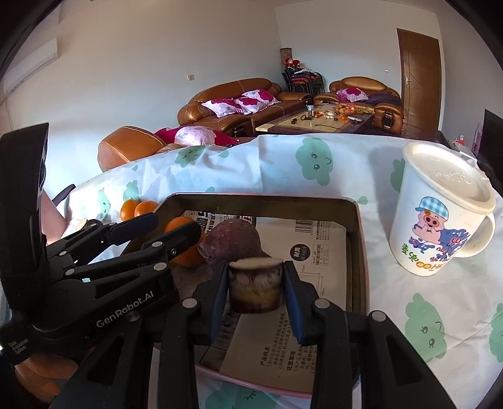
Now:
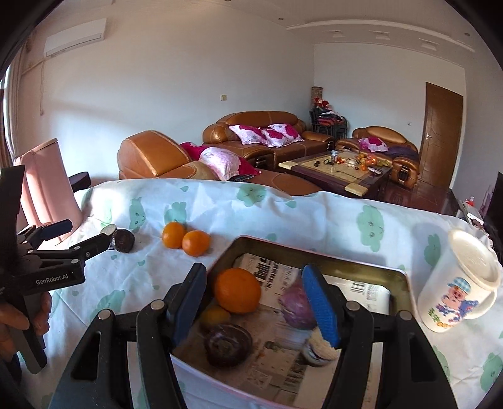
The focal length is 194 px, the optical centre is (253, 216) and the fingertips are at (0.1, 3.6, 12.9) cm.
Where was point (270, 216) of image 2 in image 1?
[204, 171]
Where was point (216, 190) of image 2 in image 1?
[159, 161]
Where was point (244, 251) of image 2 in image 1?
[182, 209]
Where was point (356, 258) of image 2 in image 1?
[299, 194]
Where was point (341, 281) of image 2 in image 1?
[282, 222]
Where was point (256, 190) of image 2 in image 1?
[195, 151]
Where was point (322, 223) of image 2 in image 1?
[256, 165]
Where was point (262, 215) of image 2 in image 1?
[197, 171]
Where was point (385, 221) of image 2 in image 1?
[333, 151]
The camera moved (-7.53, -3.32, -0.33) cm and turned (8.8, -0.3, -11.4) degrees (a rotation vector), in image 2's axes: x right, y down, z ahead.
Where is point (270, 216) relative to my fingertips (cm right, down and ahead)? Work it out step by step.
In image 1: (204, 171)
Lens distortion: small
Corrected for the turn = (204, 171) rotated by (-8.8, 0.3, 11.4) degrees = (213, 193)
Shift in x = 213 - 270 = -57 px
Pixels from centre = 213 - 253 = -40 px
Depth = (focal length × move right - pixels from centre × move ahead) / shift = (194 × (-7.53) - (-40) × (-0.33)) / (-57) = (-1460.82 - 13.2) / (-57) = -1474.02 / (-57) = 25.9 cm
Right of the camera = (x - centre x) × depth / focal length = (270 - 253) × 25.9 / 194 = 2.3 cm
Down from the camera = (y - centre y) × depth / focal length = (216 - 216) × 25.9 / 194 = 0.0 cm
Offset = (right, down, depth) - fingertips = (2.3, 0.0, 25.9) - (0.1, 3.6, 12.9) = (2.2, -3.6, 13.0) cm
If I closed now, would that point be between the fingertips? no
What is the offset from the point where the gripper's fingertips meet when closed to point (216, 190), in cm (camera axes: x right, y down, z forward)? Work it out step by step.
In image 1: (159, 161)
Lens distortion: too large to triangulate
Estimated depth ≈ 28.6 cm
Right of the camera ≈ -5.7 cm
Down from the camera ≈ -3.9 cm
Offset = (right, down, depth) - fingertips = (-5.7, -3.9, 28.6) - (0.1, 3.6, 12.9) = (-5.8, -7.5, 15.7) cm
If I closed now, would that point be between the fingertips? no
